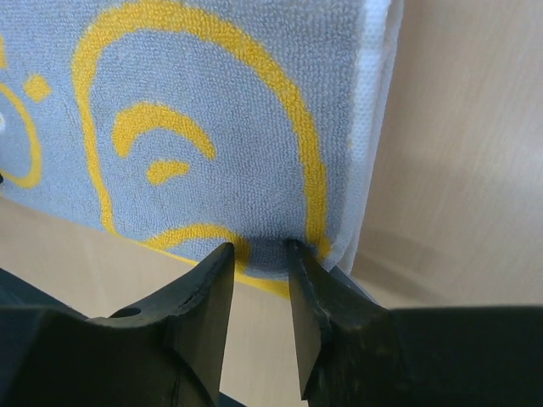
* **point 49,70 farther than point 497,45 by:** 59 millimetres
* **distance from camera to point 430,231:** 122 millimetres
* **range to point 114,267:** 219 millimetres
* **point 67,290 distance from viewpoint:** 263 millimetres
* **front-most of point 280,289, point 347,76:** point 347,76
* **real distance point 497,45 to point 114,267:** 226 millimetres
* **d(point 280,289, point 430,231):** 74 millimetres
